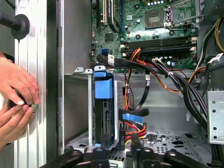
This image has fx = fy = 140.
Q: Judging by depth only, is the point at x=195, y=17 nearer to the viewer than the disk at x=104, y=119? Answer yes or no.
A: No
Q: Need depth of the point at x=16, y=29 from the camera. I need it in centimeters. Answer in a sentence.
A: The z-distance from the camera to the point at x=16, y=29 is 44.7 centimeters.
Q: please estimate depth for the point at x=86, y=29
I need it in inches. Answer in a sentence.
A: The camera sees the point at x=86, y=29 at a depth of 13.4 inches.
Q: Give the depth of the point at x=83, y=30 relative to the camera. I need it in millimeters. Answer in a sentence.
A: The point at x=83, y=30 is at a depth of 325 millimeters.
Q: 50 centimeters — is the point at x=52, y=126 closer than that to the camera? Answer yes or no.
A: Yes
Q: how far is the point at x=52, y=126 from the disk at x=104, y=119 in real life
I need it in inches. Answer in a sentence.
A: From the disk at x=104, y=119 to the point at x=52, y=126 it is 3.1 inches.
